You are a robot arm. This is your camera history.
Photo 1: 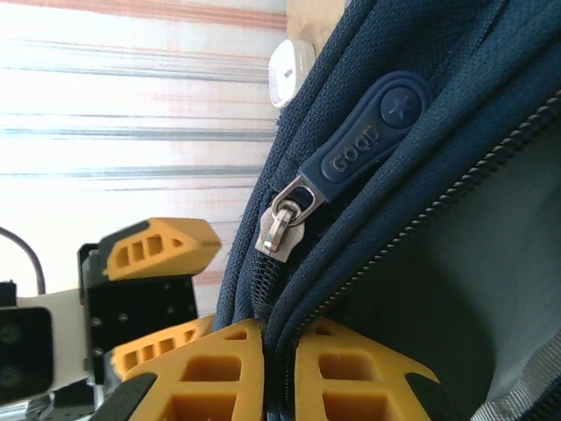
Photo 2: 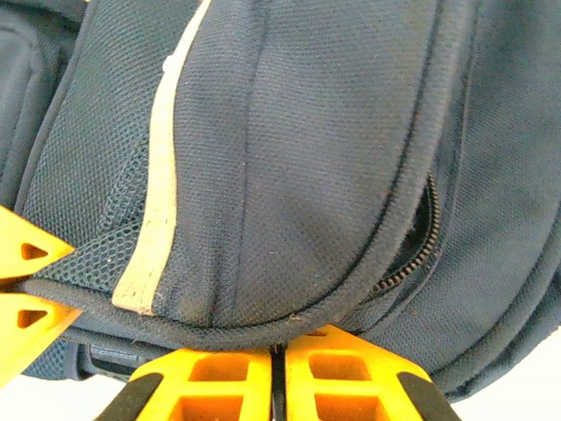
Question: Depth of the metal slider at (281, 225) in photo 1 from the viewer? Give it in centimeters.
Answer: 8.2 cm or so.

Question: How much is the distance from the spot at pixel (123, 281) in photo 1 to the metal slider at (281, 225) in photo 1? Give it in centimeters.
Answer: About 15.0 cm, straight-line.

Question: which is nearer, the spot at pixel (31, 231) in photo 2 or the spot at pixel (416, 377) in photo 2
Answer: The spot at pixel (416, 377) in photo 2, I think.

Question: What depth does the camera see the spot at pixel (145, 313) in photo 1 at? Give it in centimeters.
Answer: Depth: 20.6 cm.

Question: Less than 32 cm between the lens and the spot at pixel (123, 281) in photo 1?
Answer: yes

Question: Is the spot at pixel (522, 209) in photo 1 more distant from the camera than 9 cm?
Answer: yes

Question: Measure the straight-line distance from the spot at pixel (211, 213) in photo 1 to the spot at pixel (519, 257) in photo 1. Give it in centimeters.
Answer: Roughly 63.1 cm in a straight line.

